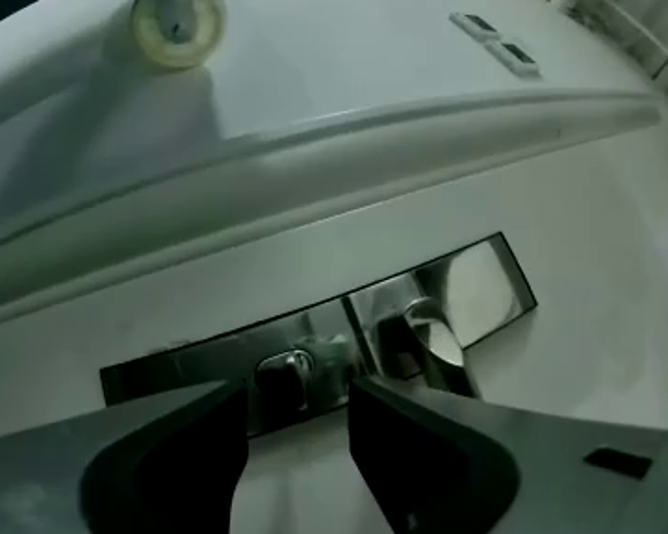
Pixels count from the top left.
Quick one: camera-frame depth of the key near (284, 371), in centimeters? 16.3
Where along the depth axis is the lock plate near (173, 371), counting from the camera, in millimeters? 155
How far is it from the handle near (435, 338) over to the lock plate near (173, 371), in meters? 0.153
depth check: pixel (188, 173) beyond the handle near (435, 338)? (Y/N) Y
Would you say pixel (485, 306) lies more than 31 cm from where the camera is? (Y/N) N
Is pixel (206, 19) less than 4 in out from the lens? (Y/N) N
